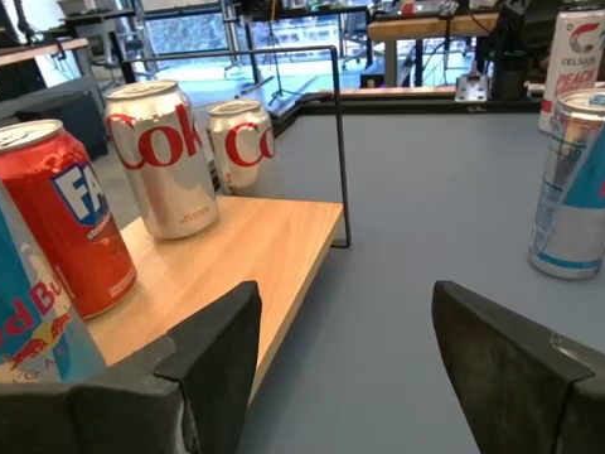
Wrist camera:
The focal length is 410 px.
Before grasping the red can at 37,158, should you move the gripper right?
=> no
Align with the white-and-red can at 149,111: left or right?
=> left
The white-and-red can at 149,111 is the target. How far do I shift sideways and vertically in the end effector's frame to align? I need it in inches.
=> left by 5.0 inches / up by 1.4 inches
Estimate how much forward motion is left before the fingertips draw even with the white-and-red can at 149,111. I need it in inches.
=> 8.4 inches
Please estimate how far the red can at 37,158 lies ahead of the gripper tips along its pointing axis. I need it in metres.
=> 0.130 metres
